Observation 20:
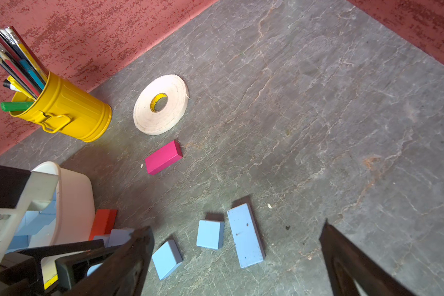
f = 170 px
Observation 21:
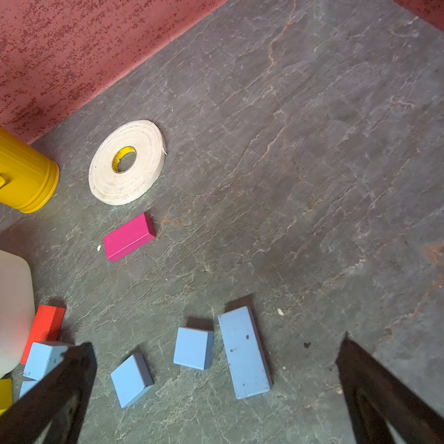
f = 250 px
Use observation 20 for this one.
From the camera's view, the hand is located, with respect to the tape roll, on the right.
